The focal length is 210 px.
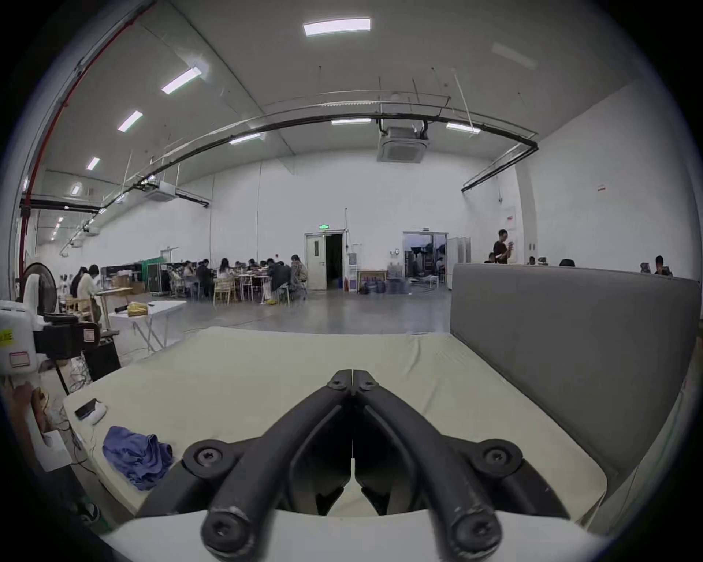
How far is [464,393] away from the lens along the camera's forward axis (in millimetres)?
675

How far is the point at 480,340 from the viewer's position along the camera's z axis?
97.7cm

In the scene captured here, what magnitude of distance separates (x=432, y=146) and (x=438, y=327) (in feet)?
21.889

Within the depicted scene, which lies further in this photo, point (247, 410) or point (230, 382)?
point (230, 382)

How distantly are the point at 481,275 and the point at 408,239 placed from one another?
664.1 cm

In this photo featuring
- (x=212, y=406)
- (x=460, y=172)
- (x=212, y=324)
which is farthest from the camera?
(x=460, y=172)

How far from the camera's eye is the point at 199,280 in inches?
192.72

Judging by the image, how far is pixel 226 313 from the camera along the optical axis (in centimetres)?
407.4

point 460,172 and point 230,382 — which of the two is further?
point 460,172

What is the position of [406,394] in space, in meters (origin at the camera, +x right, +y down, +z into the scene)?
(0.218, 0.451, 0.731)

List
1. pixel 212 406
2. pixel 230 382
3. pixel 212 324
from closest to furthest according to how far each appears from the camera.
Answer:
pixel 212 406
pixel 230 382
pixel 212 324

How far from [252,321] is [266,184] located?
236.08 inches

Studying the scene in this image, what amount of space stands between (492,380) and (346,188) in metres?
7.438

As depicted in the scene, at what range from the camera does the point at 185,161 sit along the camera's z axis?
559.4 centimetres

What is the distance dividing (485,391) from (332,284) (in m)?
7.364

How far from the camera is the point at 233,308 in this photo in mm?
4564

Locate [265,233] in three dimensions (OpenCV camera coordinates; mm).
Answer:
(-3268, -1803, 7376)

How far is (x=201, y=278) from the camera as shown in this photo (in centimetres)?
490.9

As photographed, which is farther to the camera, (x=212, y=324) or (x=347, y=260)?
(x=347, y=260)

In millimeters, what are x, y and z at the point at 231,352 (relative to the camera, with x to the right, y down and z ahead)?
(-738, 438, 1095)

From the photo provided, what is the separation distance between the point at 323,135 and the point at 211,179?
219.33 inches

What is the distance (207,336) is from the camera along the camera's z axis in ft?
4.277

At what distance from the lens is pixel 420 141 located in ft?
10.633
